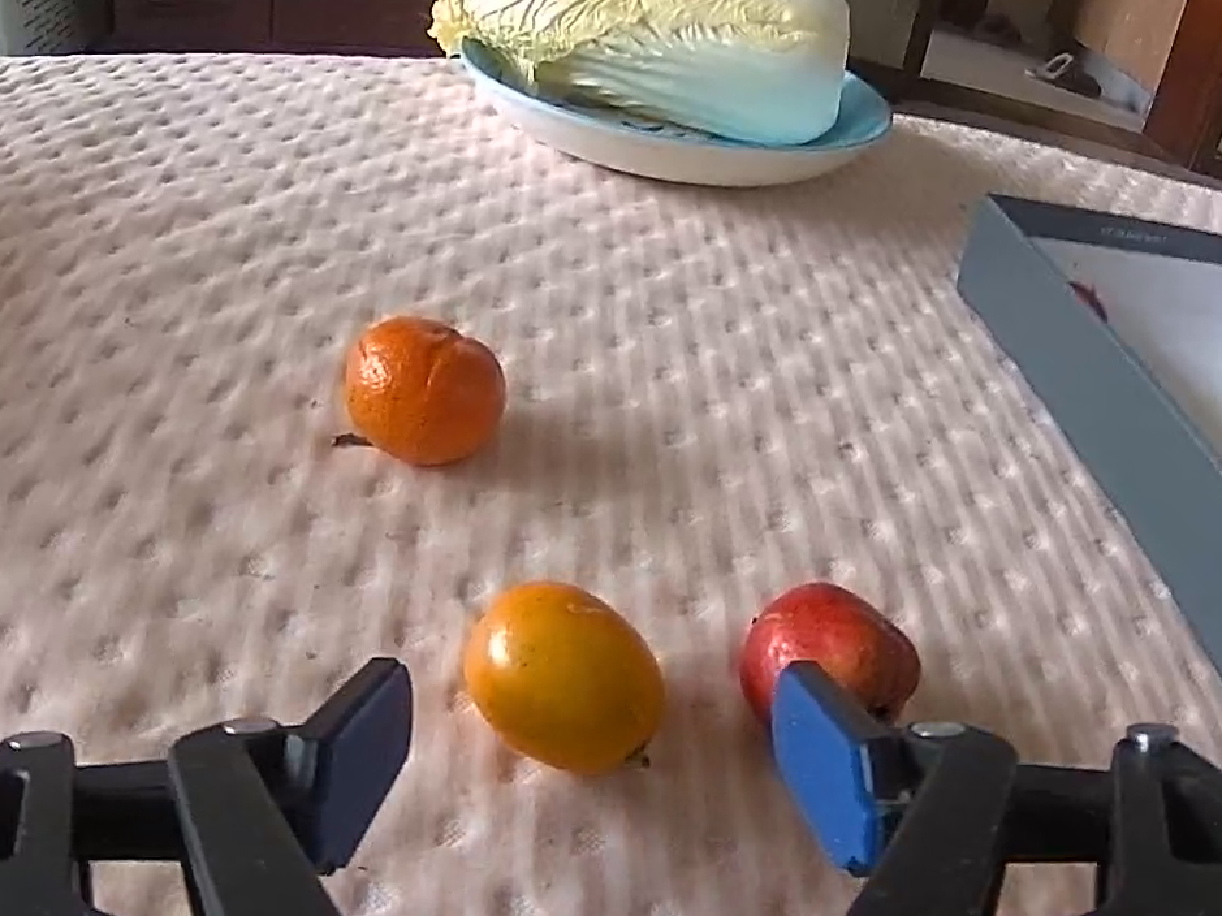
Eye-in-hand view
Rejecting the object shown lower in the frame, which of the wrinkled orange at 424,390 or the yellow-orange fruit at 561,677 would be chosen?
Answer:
The wrinkled orange
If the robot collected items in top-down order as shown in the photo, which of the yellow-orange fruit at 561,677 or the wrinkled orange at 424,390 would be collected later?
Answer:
The yellow-orange fruit
